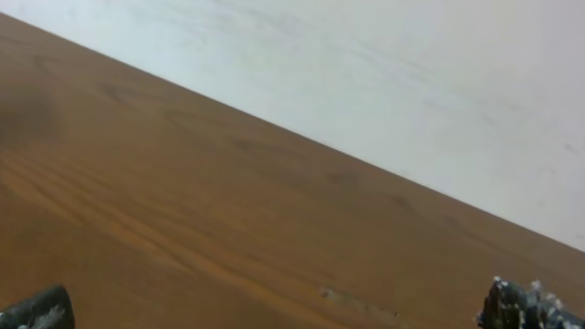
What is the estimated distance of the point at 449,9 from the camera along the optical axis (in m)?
0.517

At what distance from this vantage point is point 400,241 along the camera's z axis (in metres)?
0.462

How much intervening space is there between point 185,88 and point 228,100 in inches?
2.73

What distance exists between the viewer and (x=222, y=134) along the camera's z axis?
536 millimetres

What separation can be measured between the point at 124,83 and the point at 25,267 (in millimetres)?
350

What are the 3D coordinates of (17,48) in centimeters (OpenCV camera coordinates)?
(-37.9, -16.0, 54.4)

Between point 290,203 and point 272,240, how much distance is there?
0.237 feet

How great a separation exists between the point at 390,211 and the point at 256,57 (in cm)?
28.0

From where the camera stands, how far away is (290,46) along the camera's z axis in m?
0.569

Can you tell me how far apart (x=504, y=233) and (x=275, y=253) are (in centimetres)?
36.5

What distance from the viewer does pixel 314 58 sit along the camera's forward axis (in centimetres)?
57.0

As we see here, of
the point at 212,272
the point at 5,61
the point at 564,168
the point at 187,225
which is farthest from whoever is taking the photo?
the point at 564,168

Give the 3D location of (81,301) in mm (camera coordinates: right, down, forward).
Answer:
(-142, 92, 262)

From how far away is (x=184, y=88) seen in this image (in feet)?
2.033

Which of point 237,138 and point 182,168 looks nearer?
point 182,168

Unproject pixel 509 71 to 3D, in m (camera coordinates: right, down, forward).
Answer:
(0.273, -0.117, 0.532)

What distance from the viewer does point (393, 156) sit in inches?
23.81

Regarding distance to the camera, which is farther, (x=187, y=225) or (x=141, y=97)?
(x=141, y=97)

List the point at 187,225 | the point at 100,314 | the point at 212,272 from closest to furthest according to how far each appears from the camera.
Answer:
1. the point at 100,314
2. the point at 212,272
3. the point at 187,225

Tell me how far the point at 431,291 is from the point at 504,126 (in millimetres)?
275

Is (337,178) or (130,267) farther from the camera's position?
(337,178)

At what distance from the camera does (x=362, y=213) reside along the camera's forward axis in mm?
484

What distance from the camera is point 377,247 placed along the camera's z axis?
1.430 feet
